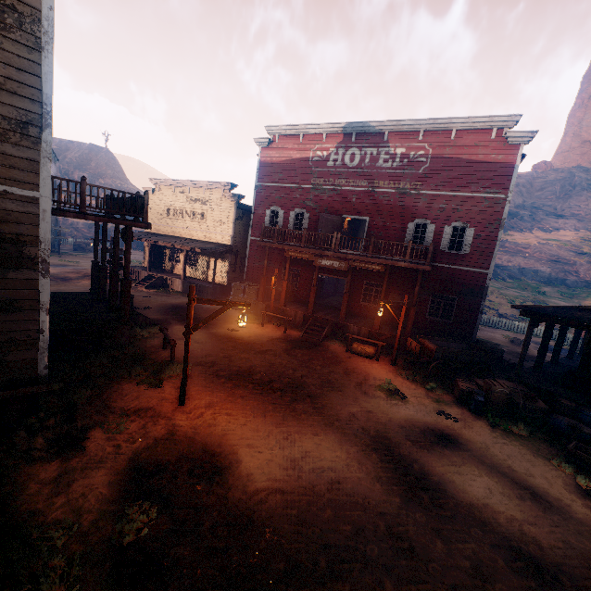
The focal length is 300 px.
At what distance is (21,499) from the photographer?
4918 mm

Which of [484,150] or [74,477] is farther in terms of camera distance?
[484,150]

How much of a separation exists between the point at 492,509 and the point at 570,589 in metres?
1.48

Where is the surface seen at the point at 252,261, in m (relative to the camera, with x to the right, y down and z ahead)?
(-3.31, -2.62, 22.81)

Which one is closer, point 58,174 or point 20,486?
point 20,486

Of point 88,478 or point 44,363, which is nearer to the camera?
point 88,478

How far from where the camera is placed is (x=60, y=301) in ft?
42.3

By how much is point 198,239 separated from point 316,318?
13.1m

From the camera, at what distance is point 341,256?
644 inches

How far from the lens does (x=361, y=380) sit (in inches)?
464

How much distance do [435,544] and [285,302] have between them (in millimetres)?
14623

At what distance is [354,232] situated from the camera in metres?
26.7

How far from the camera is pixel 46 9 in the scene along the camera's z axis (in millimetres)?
5343

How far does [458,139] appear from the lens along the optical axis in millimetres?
16334

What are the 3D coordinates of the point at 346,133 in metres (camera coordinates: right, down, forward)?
(3.29, -10.35, 18.94)

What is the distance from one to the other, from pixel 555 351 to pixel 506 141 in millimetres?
10940

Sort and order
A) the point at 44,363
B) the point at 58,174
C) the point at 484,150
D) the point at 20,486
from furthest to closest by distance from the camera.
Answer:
the point at 58,174, the point at 484,150, the point at 44,363, the point at 20,486

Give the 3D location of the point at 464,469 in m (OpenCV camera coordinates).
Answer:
(4.19, 4.29, 7.34)

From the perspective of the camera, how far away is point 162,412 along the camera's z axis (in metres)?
7.82

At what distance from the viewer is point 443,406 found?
1058cm

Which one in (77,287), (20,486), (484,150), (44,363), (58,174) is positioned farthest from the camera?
(58,174)

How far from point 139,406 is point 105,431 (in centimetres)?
117

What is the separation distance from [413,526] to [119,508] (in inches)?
207
